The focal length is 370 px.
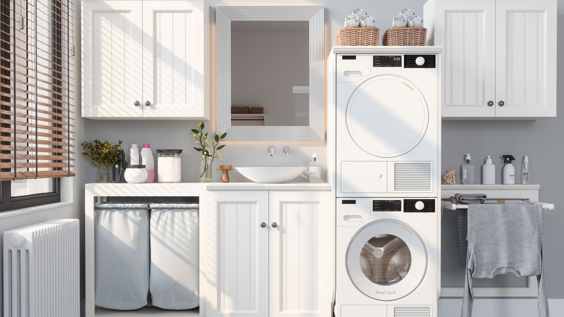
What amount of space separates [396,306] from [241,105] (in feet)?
5.36

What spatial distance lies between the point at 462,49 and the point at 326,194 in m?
1.27

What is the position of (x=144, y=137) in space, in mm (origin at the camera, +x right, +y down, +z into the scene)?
(-987, -154, 2674)

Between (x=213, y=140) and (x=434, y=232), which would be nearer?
(x=434, y=232)

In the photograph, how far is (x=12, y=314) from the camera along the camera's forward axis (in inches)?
66.5

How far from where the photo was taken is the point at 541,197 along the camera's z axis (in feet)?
8.64

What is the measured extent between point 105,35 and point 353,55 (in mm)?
1584

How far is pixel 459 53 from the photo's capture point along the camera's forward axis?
236 cm

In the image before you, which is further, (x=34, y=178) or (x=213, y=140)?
(x=213, y=140)

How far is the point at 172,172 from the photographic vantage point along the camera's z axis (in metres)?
2.50

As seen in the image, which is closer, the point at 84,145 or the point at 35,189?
the point at 35,189

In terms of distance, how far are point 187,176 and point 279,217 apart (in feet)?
2.71

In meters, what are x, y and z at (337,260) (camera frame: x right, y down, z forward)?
(0.33, 0.60, 2.19)

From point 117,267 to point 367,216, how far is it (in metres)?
1.59

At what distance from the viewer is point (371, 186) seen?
2.17 m

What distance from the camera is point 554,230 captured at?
265cm

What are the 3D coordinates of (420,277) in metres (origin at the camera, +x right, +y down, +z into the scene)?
(0.81, 0.69, 2.17)

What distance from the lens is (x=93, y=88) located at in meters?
2.40

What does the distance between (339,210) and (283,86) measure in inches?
38.9

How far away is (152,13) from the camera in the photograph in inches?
93.9

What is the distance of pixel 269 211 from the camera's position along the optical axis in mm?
2260
